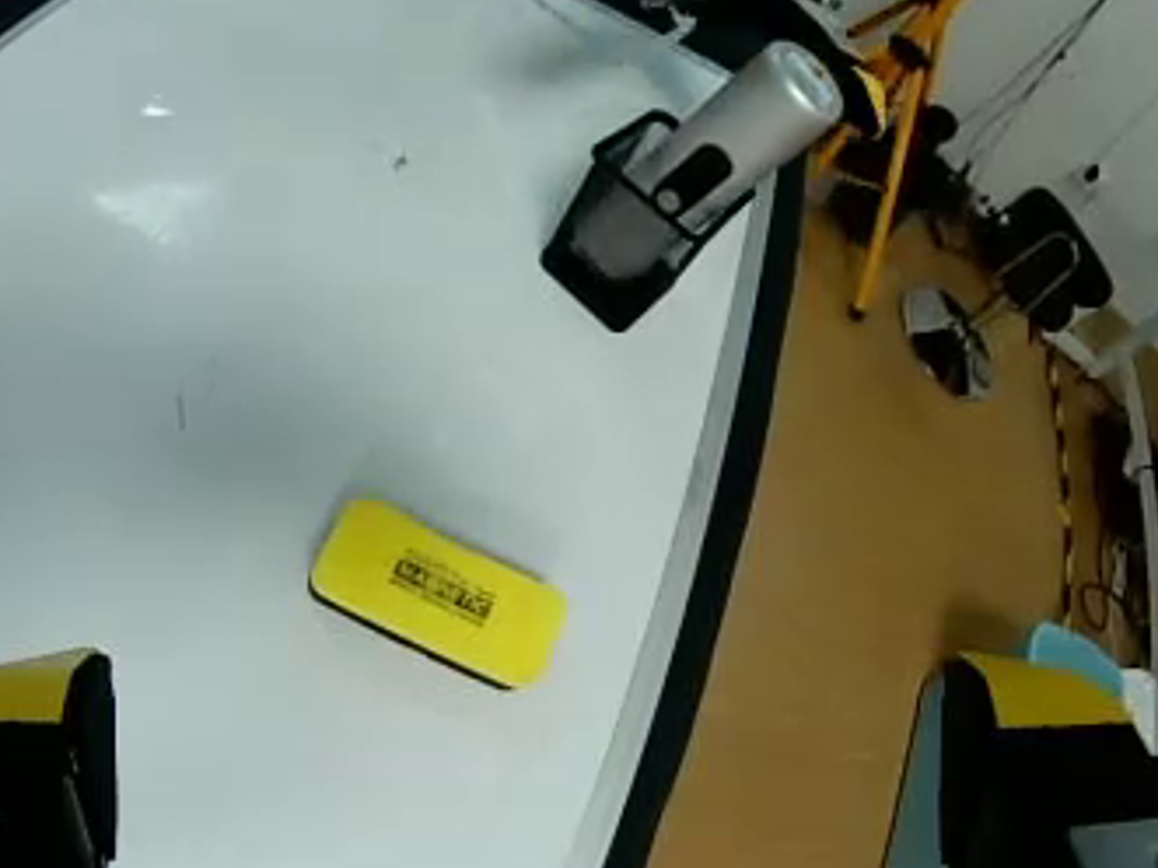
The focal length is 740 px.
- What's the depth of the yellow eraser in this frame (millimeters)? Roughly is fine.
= 304
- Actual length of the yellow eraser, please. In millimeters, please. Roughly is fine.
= 109
